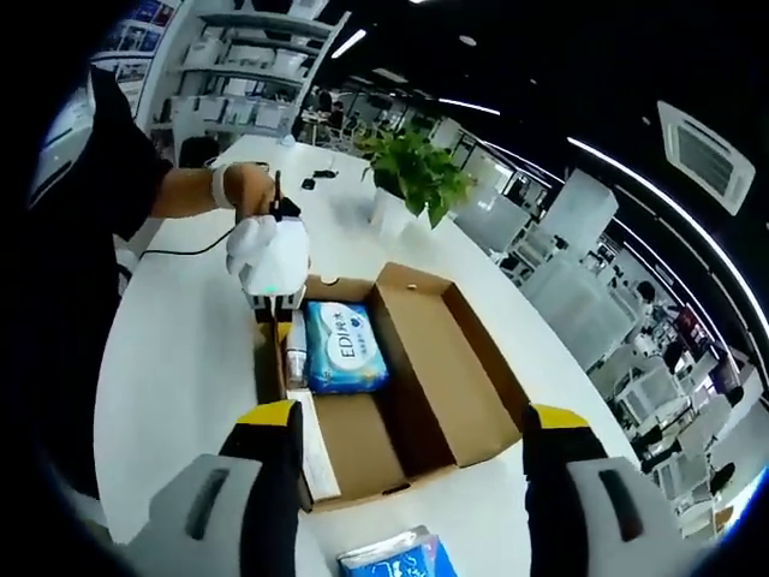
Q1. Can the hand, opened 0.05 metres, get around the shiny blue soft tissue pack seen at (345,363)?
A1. No

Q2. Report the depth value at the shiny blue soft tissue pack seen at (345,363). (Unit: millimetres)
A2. Approximately 295 millimetres

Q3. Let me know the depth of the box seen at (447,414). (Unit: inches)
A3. Approximately 10.7 inches

